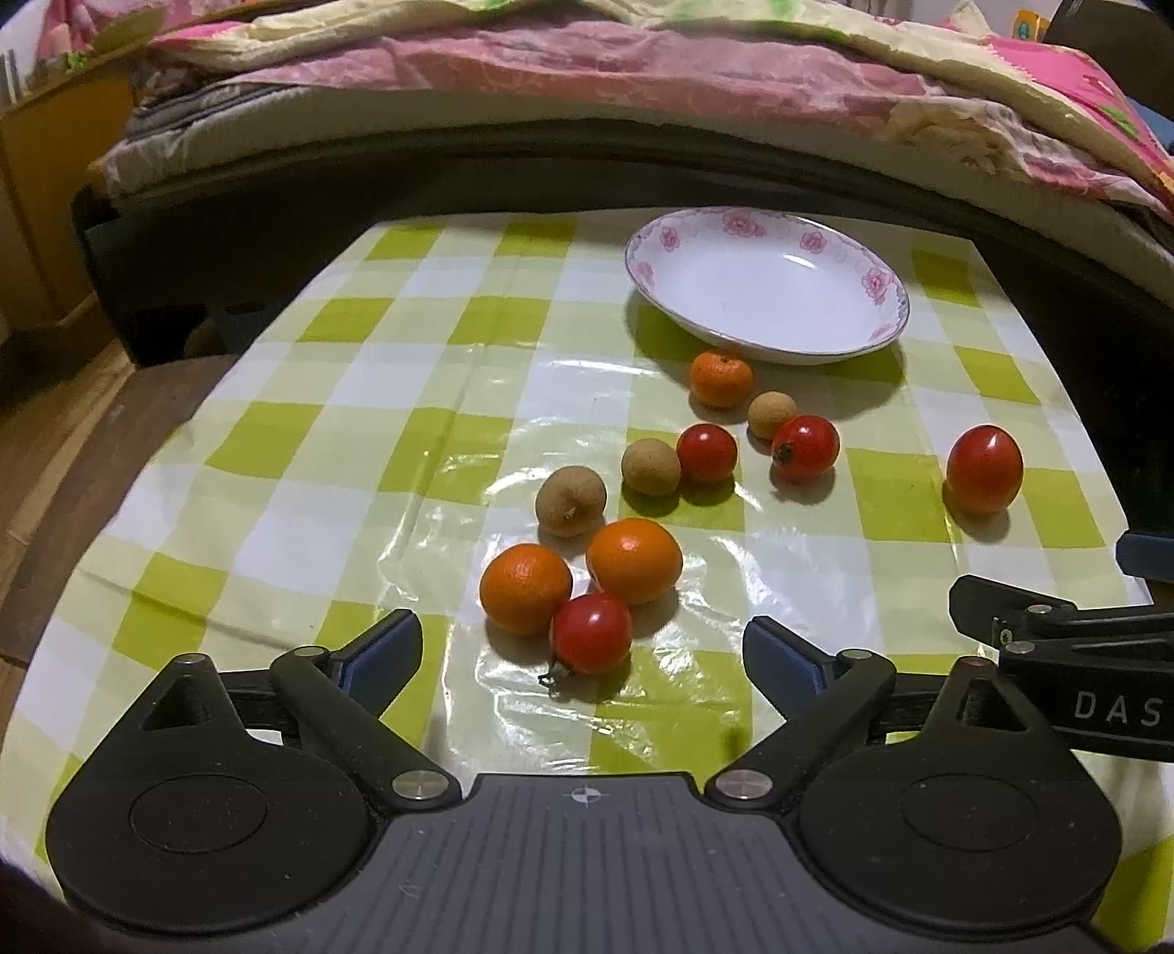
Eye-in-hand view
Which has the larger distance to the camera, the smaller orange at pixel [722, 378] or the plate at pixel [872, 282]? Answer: The plate.
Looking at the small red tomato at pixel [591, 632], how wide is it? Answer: Roughly 28 millimeters.
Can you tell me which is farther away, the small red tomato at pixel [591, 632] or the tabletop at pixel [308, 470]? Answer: The tabletop.
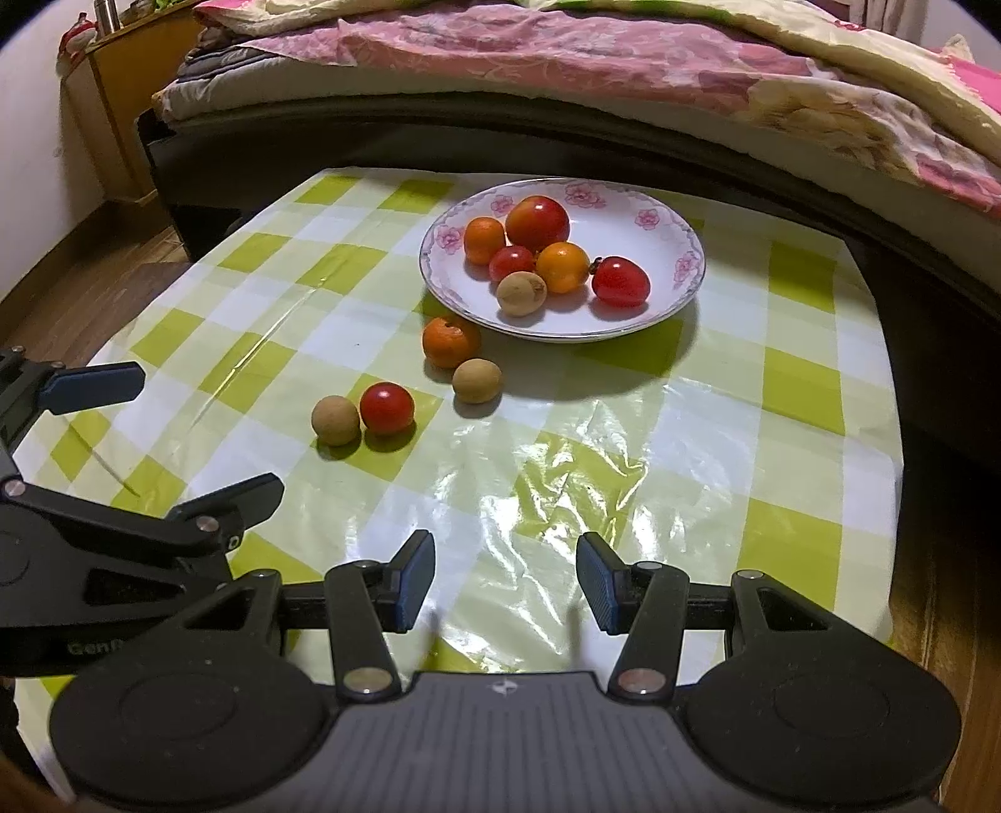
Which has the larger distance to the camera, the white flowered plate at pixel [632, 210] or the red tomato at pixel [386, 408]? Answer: The white flowered plate.
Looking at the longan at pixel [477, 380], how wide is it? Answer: Roughly 27 millimeters.
